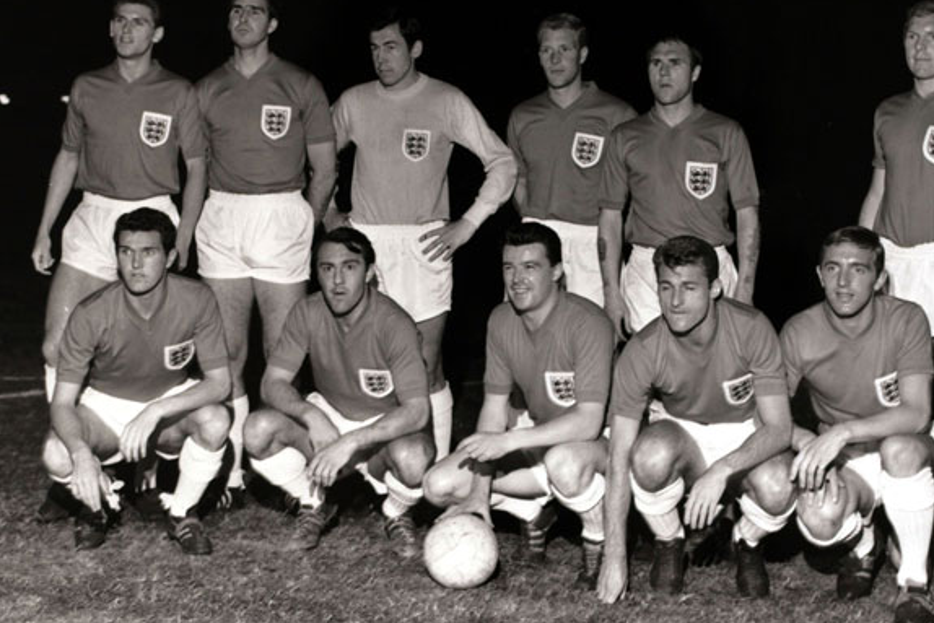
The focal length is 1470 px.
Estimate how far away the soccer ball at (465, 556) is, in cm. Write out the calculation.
Endpoints: (422, 552), (499, 552)
Real size ~ 23.3 cm
Apparent size = 499 - 422 = 77 px
Distance = focal length * real size / apparent size = 1470 * 23.3 / 77 = 444.8 cm
